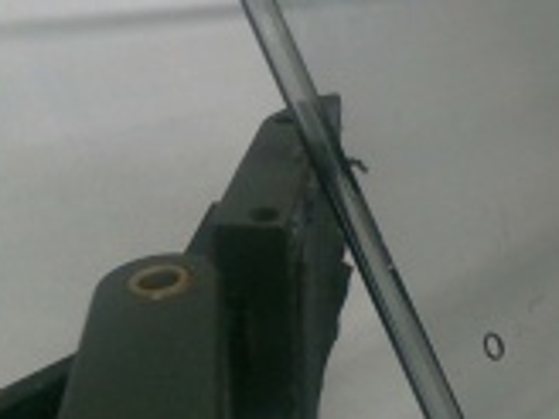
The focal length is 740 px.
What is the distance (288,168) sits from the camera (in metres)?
0.087

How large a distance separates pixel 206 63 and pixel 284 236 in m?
0.088

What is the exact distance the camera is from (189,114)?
14.5 centimetres

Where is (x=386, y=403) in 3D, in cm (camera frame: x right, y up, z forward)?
(1.9, -3.4, 13.0)

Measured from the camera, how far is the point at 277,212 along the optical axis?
3.01 inches

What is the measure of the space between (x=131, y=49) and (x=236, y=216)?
0.082 metres

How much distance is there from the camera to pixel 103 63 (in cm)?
14.3

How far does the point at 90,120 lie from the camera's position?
0.135m

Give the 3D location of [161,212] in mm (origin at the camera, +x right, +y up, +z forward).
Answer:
(-19, 0, 131)

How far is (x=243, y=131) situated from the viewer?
0.148 meters

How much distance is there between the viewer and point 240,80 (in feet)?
0.510

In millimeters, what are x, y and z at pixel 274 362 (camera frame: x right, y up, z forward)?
(0, -15, 74)

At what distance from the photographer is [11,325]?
112 mm

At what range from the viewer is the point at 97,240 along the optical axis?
0.124m
